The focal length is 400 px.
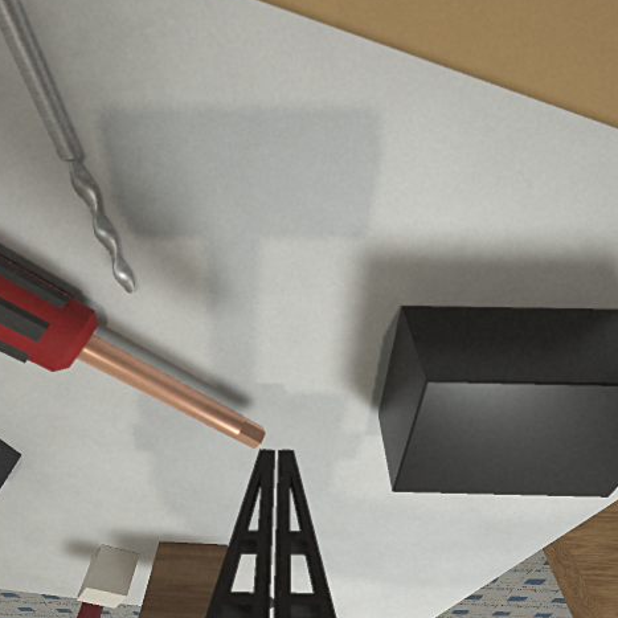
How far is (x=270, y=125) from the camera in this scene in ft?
0.303

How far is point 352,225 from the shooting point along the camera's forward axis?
4.19 inches

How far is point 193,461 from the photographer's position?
168mm

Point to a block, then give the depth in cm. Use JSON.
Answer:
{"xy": [520, 400], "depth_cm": 9.9}

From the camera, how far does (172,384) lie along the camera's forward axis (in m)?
0.123

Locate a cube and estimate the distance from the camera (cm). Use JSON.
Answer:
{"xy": [109, 577], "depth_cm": 20.5}

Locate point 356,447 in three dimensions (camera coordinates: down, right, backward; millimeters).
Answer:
(57, 20, -162)

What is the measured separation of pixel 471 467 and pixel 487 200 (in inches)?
2.92

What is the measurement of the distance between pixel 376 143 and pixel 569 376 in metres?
0.072

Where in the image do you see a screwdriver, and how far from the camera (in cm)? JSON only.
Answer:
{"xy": [43, 323], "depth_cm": 10.1}

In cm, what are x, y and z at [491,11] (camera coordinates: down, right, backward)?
(-5.7, 3.5, -8.3)

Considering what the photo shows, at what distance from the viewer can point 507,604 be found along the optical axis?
208.0 centimetres

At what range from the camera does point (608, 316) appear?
119mm

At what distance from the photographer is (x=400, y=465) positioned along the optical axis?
11.6cm

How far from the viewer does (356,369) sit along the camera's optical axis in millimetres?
137

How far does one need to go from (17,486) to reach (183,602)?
0.099 metres
